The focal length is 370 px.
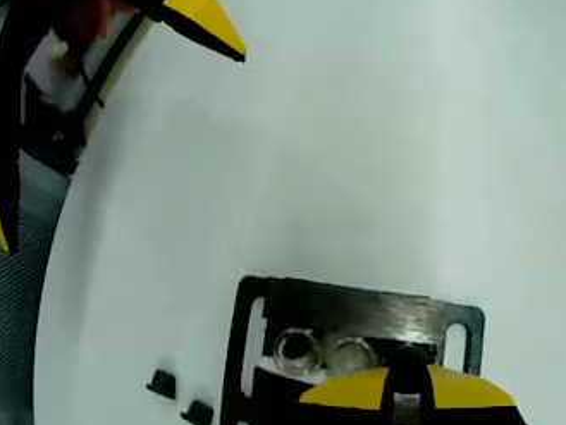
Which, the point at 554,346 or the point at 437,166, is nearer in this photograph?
the point at 554,346

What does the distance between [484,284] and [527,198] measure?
0.205ft

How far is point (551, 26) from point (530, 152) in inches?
5.78

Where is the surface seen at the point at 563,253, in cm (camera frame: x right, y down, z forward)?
(16.2, 2.7, 16.8)

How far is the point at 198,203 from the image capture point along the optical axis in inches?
9.33

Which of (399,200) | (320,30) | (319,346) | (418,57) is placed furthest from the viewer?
(320,30)

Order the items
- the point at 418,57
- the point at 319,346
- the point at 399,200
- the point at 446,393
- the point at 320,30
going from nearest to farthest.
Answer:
the point at 446,393 < the point at 319,346 < the point at 399,200 < the point at 418,57 < the point at 320,30

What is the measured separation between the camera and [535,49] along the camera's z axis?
0.219 meters

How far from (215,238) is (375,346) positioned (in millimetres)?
122

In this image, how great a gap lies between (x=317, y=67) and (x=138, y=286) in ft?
0.647

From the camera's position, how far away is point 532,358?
0.506ft

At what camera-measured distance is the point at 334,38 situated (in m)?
0.262

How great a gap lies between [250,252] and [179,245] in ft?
0.164

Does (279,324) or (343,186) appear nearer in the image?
(279,324)

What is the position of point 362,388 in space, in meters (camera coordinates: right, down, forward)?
(0.018, 0.047, 0.089)

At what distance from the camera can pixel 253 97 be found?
0.845 feet

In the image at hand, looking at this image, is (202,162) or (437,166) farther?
(202,162)

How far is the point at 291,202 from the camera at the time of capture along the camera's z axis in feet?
0.726

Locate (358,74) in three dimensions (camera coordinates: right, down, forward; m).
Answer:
(0.050, -0.098, 0.243)

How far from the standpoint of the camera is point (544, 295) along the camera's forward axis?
0.164m

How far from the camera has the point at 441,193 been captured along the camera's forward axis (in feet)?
0.656

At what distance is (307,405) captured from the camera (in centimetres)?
8.1

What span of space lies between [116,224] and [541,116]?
31.4cm
